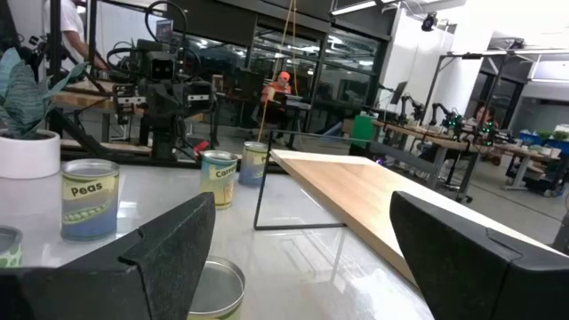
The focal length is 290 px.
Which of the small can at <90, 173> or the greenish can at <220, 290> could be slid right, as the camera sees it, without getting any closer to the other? The greenish can.
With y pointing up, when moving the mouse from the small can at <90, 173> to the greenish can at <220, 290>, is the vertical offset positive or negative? Negative.
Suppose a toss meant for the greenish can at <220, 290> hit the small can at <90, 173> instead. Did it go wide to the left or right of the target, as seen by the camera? Left.
